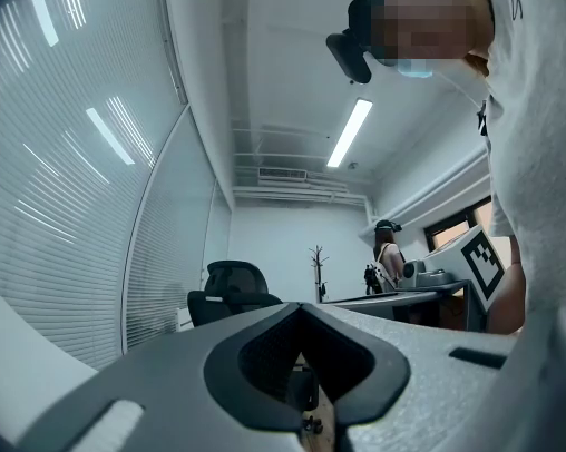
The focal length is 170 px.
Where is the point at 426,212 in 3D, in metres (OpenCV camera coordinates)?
(2.353, -0.214, 2.219)

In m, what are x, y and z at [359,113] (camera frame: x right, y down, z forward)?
(0.895, -1.369, 1.664)

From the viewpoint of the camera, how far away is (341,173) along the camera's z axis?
140.54 inches

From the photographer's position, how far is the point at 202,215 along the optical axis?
1.839m

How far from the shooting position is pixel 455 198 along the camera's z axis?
163.6 centimetres

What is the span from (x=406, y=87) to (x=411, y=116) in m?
0.568

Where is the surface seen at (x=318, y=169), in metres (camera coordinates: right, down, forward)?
(0.766, -1.255, 3.571)

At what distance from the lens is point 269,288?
117.91 inches

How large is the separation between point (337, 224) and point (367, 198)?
94.3cm

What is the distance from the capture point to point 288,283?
3.085 m

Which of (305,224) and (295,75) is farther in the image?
(305,224)

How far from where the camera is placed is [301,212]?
3747mm

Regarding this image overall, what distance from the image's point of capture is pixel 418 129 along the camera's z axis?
2.149 m

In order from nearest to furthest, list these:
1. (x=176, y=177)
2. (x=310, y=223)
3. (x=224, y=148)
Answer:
(x=176, y=177), (x=224, y=148), (x=310, y=223)

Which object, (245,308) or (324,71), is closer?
(245,308)

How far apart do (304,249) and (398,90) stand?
3229 mm

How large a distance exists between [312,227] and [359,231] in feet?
3.848

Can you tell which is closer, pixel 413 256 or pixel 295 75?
pixel 295 75

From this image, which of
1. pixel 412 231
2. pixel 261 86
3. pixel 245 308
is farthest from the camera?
pixel 412 231

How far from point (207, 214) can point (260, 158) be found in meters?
1.875

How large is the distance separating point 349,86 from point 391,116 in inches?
35.48

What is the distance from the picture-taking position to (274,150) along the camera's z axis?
313.0 cm

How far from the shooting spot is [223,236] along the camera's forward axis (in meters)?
2.786
